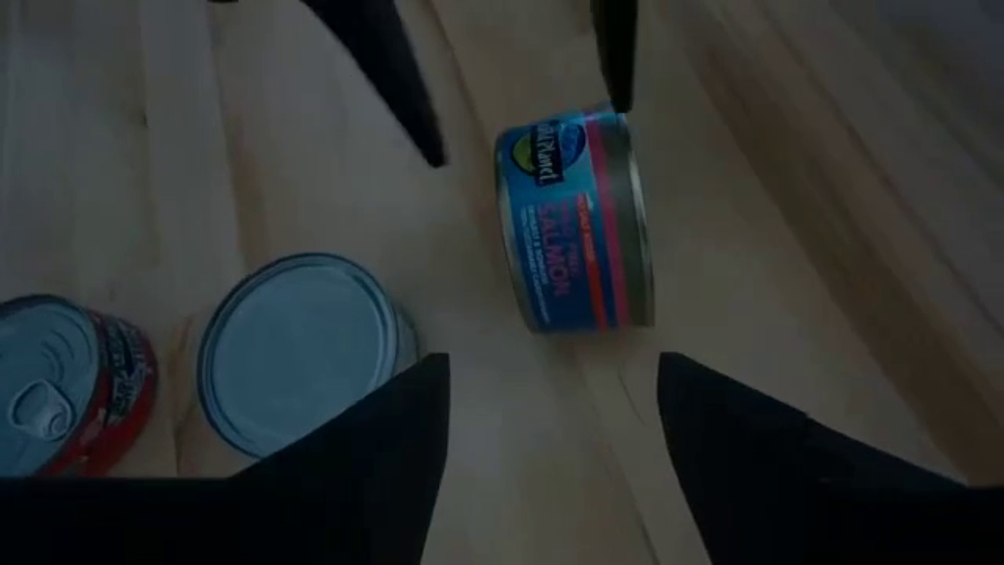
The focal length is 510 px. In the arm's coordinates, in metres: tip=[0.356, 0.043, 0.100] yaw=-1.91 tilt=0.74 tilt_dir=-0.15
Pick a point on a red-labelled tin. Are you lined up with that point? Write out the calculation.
Red-labelled tin: pixel (79, 363)
Where the gripper would land if lowered vertically: (576, 423)
Gap right in the picture ≈ -0.208 m
Gap up in the picture ≈ 0.022 m
Picture right, in the arm's axes = (cos(yaw), sin(yaw)) = (cos(-1.91), sin(-1.91)) = (-0.333, -0.943)
Picture up, in the arm's axes = (-sin(yaw), cos(yaw)) = (0.943, -0.333)
Move = gap right * picture right + gap up * picture up = -0.208 * (-0.333, -0.943) + 0.022 * (0.943, -0.333) = (0.090, 0.189) m
New position = tip + move = (0.356, 0.043) + (0.090, 0.189) = (0.446, 0.232) m
Distance to move = sqrt(0.090^2 + 0.189^2) = 0.209 m
Lined up (within 0.02 m)? 0.209 >= 0.02, so no
